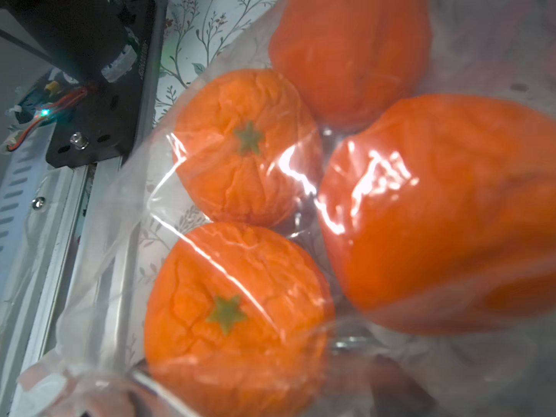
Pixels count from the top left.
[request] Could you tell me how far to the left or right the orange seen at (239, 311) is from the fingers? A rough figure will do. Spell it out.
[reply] Left by one centimetre.
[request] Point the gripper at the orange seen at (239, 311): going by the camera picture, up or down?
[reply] Up.
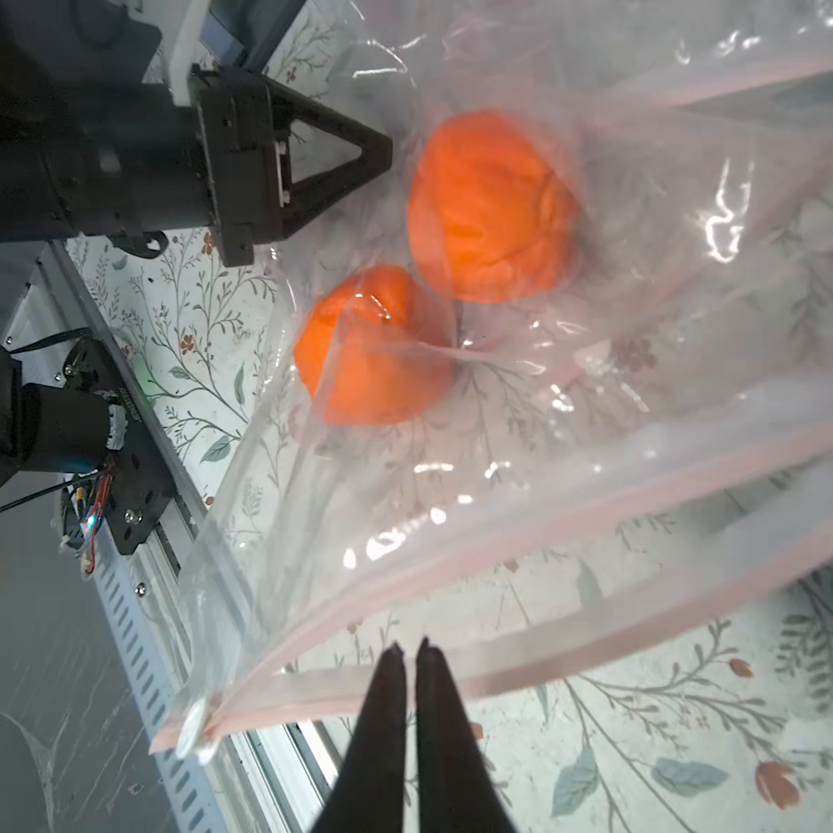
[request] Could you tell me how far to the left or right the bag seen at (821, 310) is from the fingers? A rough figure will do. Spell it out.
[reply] Right by fourteen centimetres.
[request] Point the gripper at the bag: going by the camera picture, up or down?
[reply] Up.
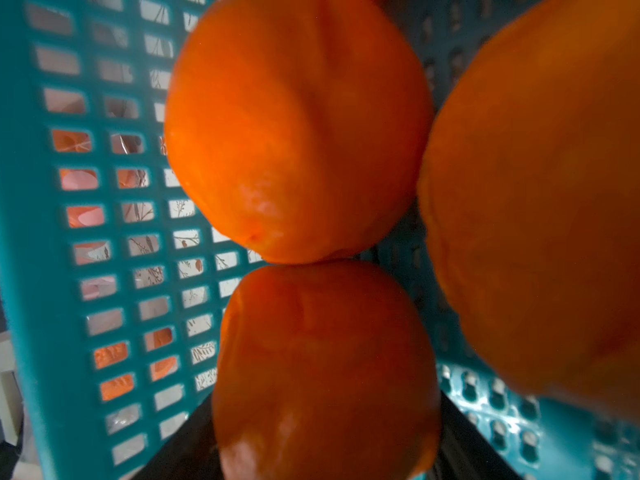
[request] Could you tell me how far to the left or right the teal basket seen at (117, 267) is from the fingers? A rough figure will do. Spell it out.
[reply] Left by seven centimetres.
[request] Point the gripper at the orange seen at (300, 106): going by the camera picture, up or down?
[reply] Up.
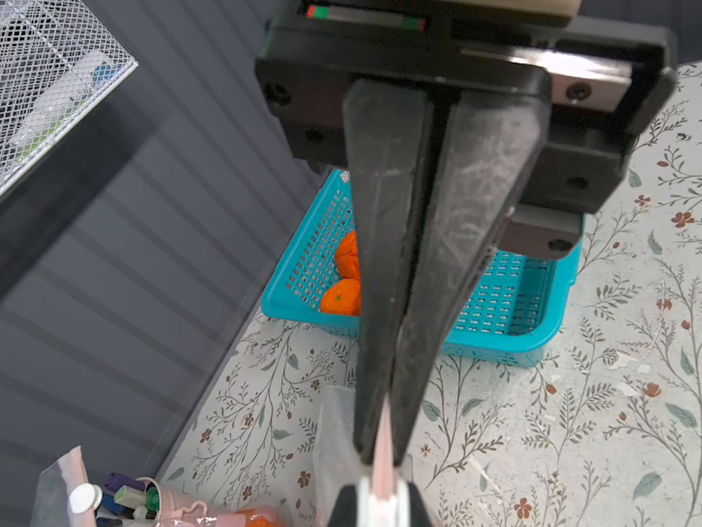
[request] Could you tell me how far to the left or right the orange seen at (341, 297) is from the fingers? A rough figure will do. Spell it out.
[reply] Left by four centimetres.
